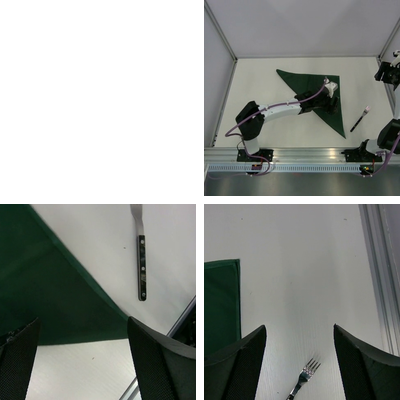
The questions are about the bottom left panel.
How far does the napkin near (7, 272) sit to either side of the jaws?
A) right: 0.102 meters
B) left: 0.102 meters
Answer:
B
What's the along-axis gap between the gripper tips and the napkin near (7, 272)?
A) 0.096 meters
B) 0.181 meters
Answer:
A
